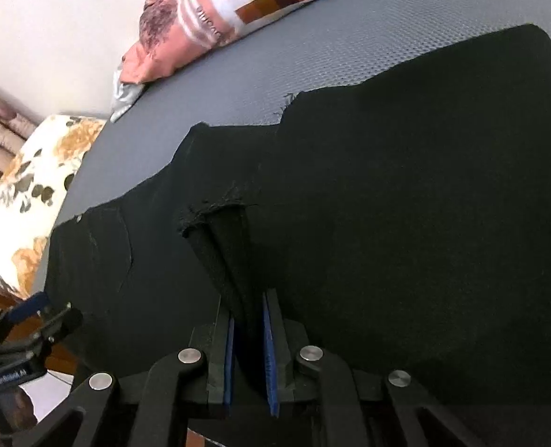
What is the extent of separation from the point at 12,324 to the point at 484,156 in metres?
0.417

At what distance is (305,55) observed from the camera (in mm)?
270

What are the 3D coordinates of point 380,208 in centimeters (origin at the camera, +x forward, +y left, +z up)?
(13.1, -5.0, 0.7)

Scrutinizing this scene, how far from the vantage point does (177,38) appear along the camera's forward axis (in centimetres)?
39.8

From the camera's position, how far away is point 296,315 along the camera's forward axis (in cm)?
12.9

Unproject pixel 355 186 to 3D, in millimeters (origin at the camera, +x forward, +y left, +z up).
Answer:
(143, -41, 19)

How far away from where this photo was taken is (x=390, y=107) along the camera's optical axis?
153 millimetres

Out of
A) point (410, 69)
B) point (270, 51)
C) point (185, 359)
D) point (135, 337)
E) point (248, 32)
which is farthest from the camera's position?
point (248, 32)

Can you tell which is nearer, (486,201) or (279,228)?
(486,201)

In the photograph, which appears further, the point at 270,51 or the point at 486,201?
the point at 270,51

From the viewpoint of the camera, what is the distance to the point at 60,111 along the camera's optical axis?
0.836m

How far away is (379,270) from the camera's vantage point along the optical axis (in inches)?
4.69

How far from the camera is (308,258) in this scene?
0.457 ft

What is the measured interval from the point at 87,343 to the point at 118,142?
1.415ft

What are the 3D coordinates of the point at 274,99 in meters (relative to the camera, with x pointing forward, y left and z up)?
(0.262, -0.001, 0.119)

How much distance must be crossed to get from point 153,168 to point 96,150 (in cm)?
42.2

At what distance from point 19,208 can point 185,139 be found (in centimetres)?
72.0

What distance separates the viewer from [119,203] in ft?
0.890

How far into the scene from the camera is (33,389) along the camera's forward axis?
0.858 m

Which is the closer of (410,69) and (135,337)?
(410,69)

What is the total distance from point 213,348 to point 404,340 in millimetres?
74

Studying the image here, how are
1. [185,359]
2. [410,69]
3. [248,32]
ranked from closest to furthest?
[185,359] < [410,69] < [248,32]

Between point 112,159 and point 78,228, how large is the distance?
237 millimetres
